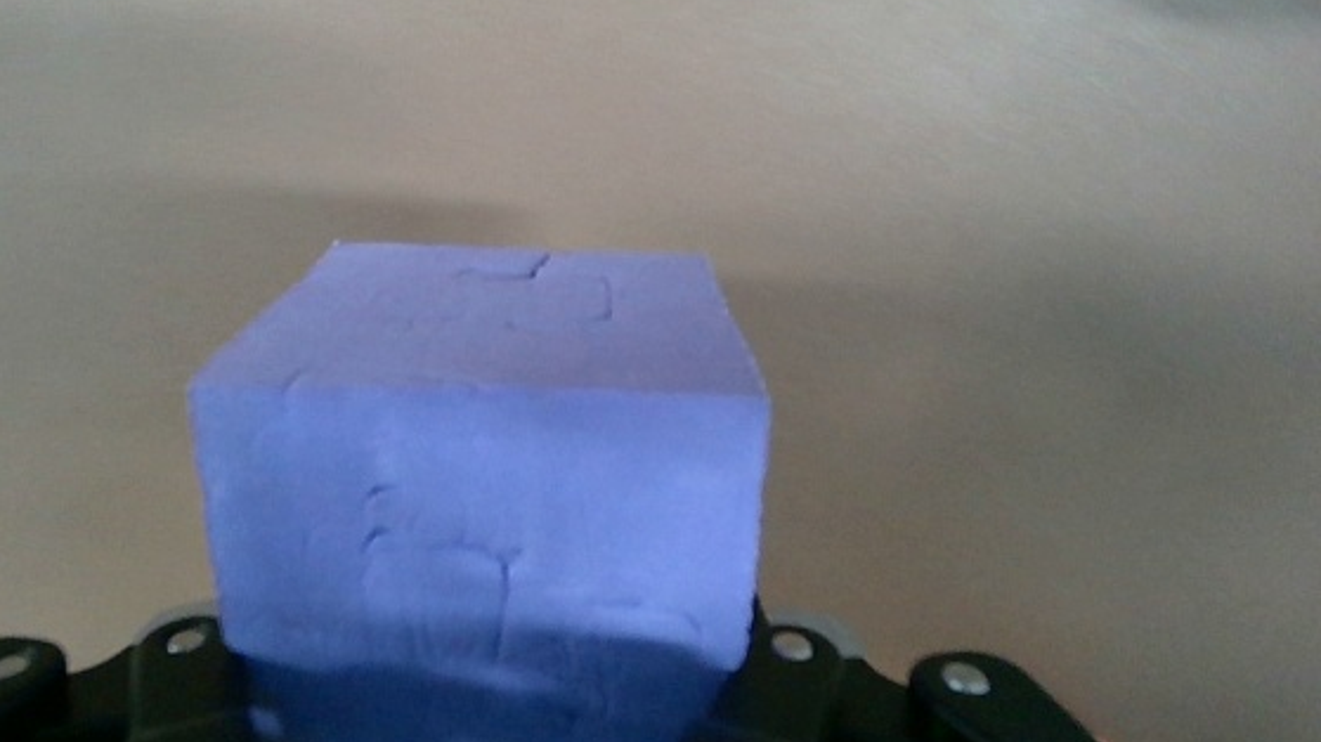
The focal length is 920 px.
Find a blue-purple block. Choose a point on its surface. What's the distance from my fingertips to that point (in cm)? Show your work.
Where the fingertips would meet: at (514, 583), depth ≈ 16.4 cm
Blue-purple block: at (483, 461), depth ≈ 10.8 cm
Forward = object depth - fingertip depth = 10.8 - 16.4 = -5.6 cm
Right of the fingertips ≈ 0.0 cm
Down from the fingertips ≈ -3.6 cm
Distance = √(forward² + right² + down²) = √((-5.6)² + 0.0² + (-3.6)²) = 6.7 cm
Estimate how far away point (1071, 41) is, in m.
0.219
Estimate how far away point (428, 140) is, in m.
0.223
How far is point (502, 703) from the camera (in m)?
0.118
